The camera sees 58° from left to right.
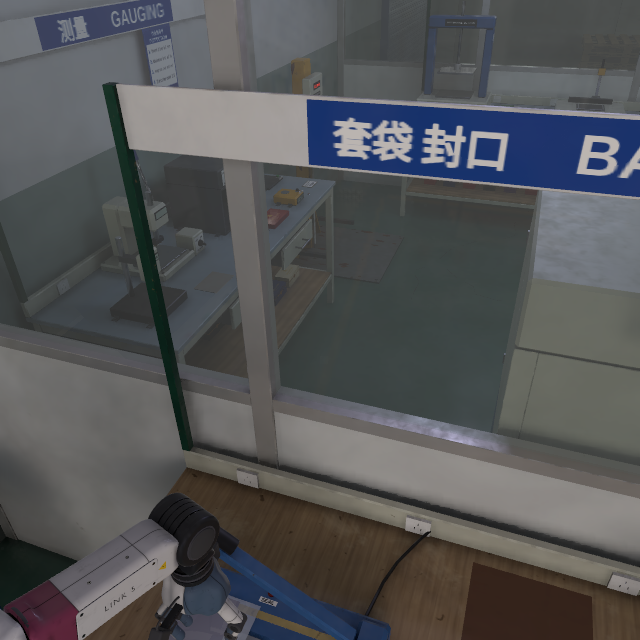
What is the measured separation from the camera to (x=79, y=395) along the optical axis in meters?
1.705

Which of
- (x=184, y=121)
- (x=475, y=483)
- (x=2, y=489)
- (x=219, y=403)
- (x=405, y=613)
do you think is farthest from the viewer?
(x=2, y=489)

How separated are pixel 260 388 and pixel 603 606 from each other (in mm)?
908

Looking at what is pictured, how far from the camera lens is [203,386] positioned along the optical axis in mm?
1481

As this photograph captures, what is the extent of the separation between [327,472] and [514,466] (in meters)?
0.478

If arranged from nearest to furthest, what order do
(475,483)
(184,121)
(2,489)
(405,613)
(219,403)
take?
(184,121)
(405,613)
(475,483)
(219,403)
(2,489)

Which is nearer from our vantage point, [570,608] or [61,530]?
[570,608]

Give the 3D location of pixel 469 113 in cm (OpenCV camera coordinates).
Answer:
(22.7, -31.3, 87.3)

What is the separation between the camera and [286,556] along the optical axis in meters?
1.383

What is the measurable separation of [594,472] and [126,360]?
3.861 feet

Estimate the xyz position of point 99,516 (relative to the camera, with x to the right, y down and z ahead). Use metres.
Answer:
(-0.793, 0.706, 2.068)

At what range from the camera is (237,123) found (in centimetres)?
101.4

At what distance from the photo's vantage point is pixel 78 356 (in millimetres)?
1596

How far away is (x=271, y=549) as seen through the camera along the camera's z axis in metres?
1.399

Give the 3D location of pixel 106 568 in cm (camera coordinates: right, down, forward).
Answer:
(-24.0, 28.0, 64.7)

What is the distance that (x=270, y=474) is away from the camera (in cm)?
150.7

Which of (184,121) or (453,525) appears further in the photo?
(453,525)

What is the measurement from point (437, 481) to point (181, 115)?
0.986 meters

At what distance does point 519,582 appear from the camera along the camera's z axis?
51.72 inches

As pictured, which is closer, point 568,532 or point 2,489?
point 568,532

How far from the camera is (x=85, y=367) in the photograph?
1.621 metres

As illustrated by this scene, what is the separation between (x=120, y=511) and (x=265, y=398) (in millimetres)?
928

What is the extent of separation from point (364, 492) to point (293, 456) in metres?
0.207
